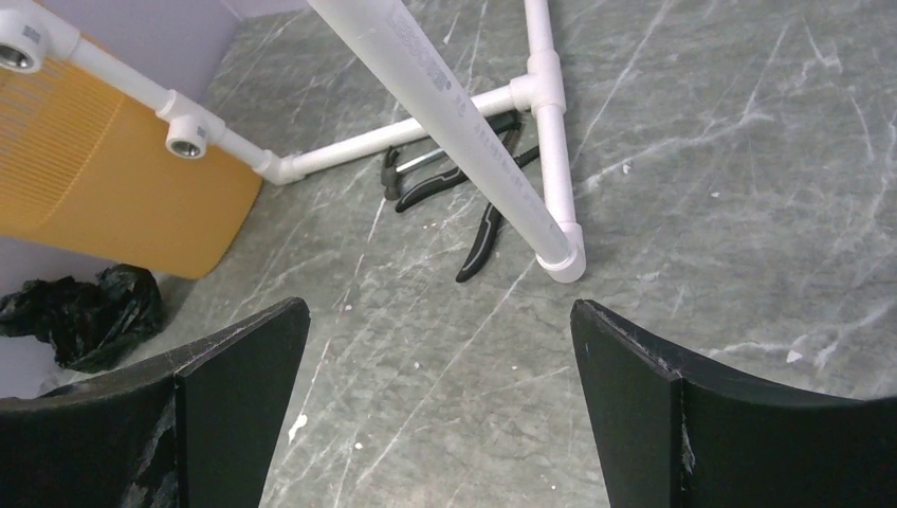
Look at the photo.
Suppose a depth sensor's output is colored so far things are bright and near things are dark. Which of the pliers located at column 450, row 179 or the white pipe located at column 374, row 25 shows up darker?
the white pipe
Using a camera frame where z increases straight out from the lens, is the z value of the white pipe located at column 374, row 25 smaller than that of the pliers located at column 450, row 179?
yes
